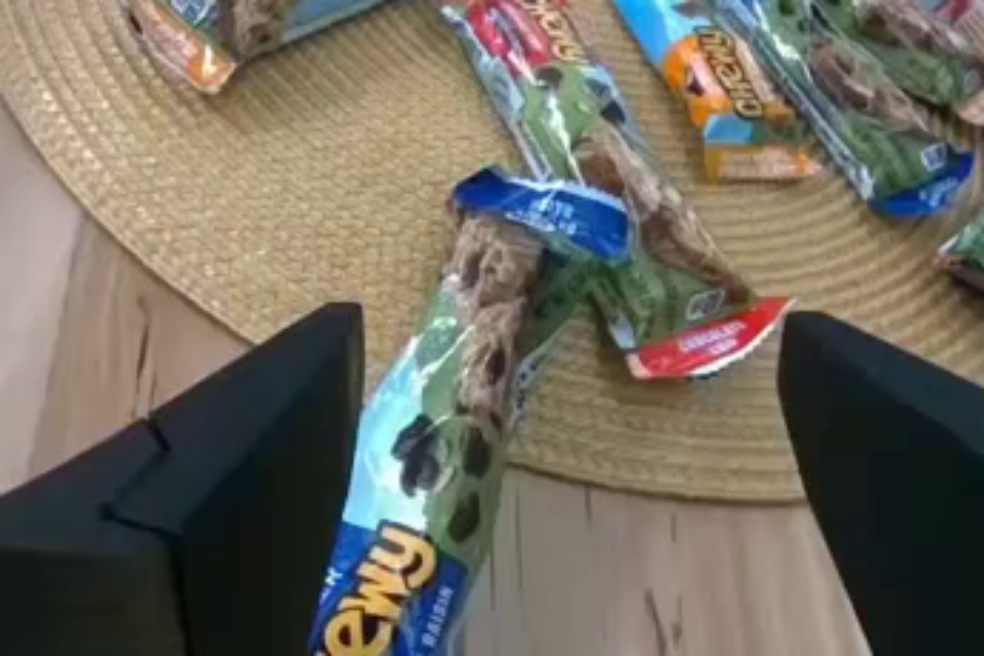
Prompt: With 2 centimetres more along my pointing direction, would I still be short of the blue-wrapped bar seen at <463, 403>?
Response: Yes

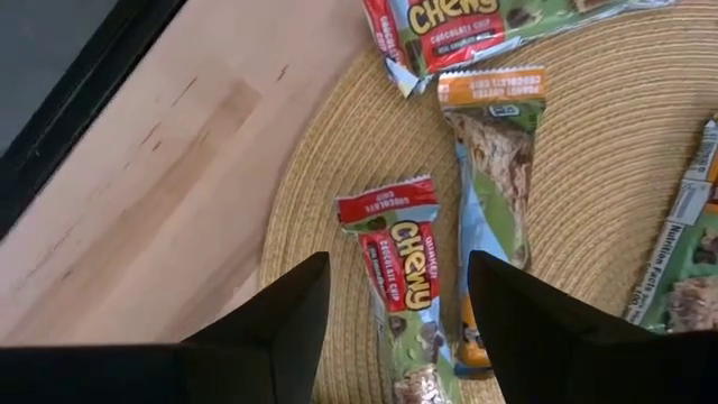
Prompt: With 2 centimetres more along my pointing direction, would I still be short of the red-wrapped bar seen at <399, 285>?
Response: Yes

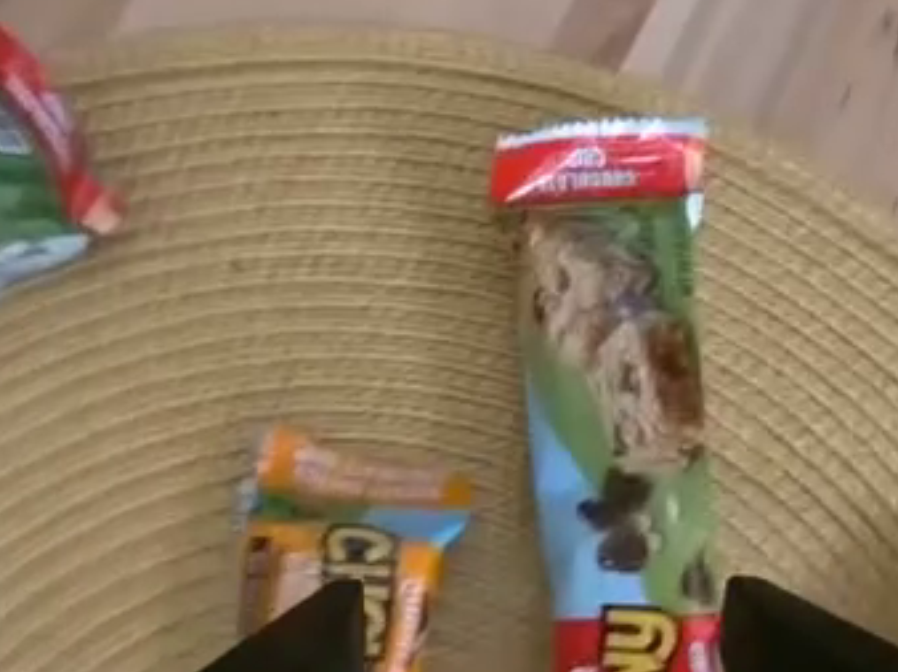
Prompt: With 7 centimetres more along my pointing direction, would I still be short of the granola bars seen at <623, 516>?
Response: No

